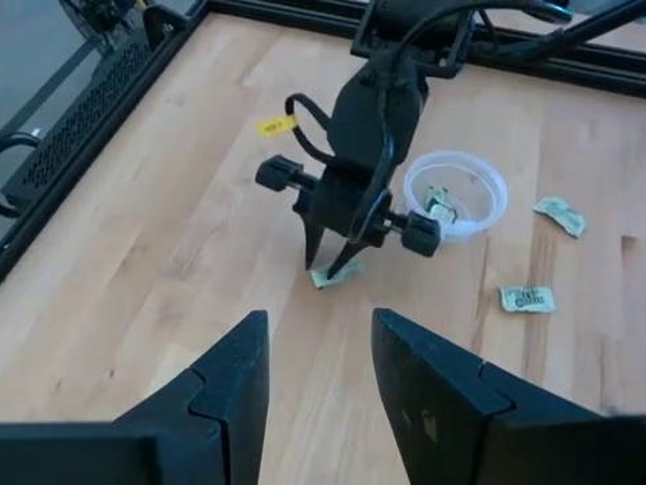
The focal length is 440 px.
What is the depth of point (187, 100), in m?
0.609
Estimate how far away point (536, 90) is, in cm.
62.2
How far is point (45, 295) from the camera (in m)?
0.460
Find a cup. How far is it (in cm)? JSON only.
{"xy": [455, 196], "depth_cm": 50.3}
